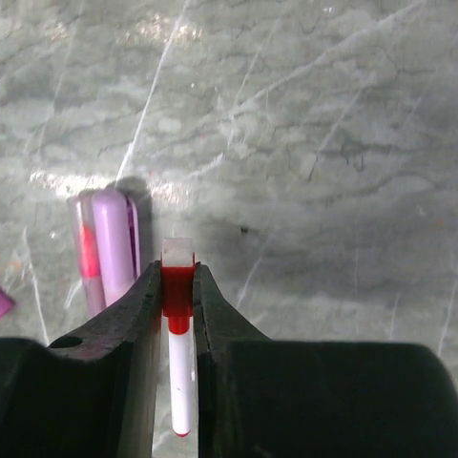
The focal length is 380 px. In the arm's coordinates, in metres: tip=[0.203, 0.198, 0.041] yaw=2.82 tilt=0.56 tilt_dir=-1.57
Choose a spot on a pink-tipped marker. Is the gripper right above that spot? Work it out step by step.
Pink-tipped marker: at (176, 255)
Where the gripper would land: (194, 242)
Offset right in the picture: about 0.001 m
Offset up in the picture: about 0.012 m (measured in the arm's xy plane; from this camera angle, the point appears below the landing spot)
Picture right, in the arm's axes = (cos(yaw), sin(yaw)) = (cos(2.82), sin(2.82)) = (-0.949, 0.316)
Picture up, in the arm's axes = (-sin(yaw), cos(yaw)) = (-0.316, -0.949)
Move = offset right * picture right + offset up * picture up = 0.001 * (-0.949, 0.316) + 0.012 * (-0.316, -0.949) = (-0.005, -0.011) m
Goal = tip + move = (0.203, 0.198) + (-0.005, -0.011) = (0.198, 0.187) m
Length of the move = sqrt((-0.005)^2 + (-0.011)^2) = 0.012 m
Lined up (within 0.02 m)? 0.012 < 0.02, so yes
